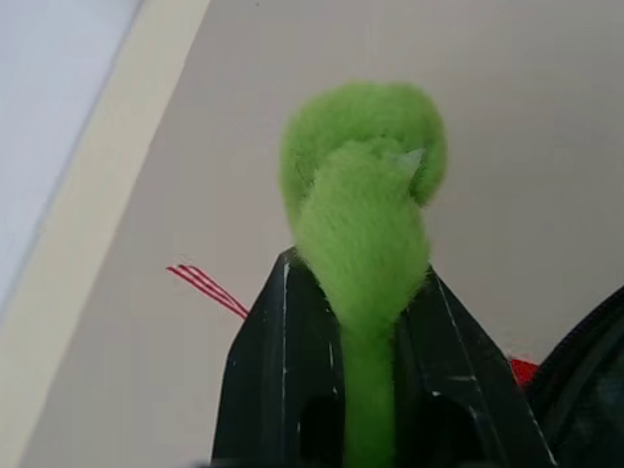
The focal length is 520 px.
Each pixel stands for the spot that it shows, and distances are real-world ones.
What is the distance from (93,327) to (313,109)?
35.4 cm

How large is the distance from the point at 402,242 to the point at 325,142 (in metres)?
0.020

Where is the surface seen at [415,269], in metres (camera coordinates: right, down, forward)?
(0.014, 0.005, 0.070)

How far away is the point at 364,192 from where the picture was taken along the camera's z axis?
6.9 centimetres

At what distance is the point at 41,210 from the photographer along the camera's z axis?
0.590 metres

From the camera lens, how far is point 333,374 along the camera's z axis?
0.200ft

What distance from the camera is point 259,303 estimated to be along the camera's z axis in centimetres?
7.1

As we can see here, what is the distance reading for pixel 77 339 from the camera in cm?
39.8

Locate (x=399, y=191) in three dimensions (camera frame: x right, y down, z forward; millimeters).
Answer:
(12, -6, 71)

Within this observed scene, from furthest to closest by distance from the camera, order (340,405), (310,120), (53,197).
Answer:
1. (53,197)
2. (310,120)
3. (340,405)

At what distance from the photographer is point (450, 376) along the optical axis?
62mm

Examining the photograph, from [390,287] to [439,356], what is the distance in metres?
0.010

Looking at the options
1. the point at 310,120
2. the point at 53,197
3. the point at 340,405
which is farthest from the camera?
the point at 53,197

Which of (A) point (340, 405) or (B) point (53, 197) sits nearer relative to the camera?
(A) point (340, 405)

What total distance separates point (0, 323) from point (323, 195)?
0.620 m

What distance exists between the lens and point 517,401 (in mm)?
62

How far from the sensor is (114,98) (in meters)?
0.586

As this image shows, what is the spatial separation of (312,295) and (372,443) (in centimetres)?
2.0

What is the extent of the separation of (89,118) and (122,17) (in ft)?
0.432

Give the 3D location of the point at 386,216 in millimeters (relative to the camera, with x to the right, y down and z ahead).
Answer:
(10, -2, 69)

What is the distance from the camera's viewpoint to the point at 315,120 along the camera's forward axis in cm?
8.0

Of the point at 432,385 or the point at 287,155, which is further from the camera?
the point at 287,155
